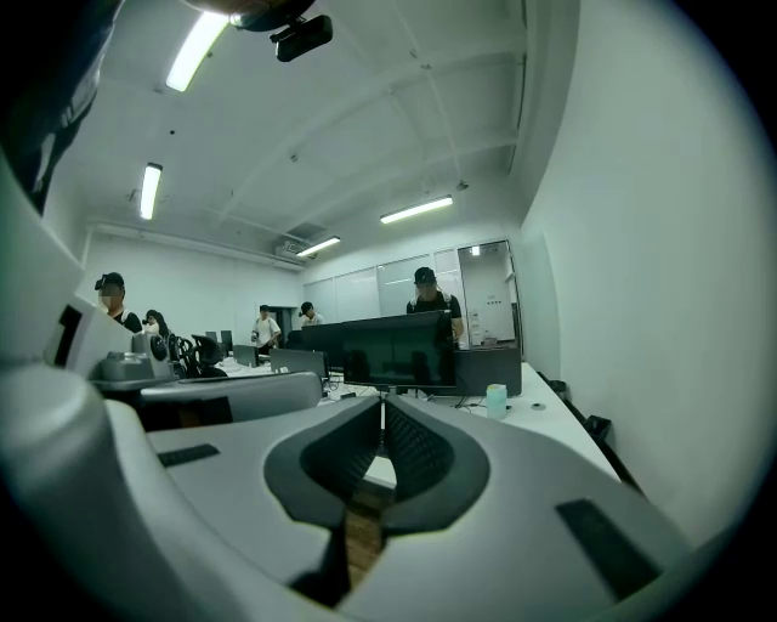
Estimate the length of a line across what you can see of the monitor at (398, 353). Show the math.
True span ≈ 34.7 cm
Edge pixels: (398, 316), (398, 386)
Span in pixels = 386 - 316 = 70 px
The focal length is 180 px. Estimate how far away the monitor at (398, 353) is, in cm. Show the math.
Depth = focal length * true span / span in pixels = 180 * 34.7 / 70 = 89.2 cm
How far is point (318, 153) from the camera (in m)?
2.076
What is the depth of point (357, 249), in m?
3.917
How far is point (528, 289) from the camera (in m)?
2.477
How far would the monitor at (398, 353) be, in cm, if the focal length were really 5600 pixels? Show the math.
Depth = focal length * true span / span in pixels = 5600 * 34.7 / 70 = 2776.0 cm
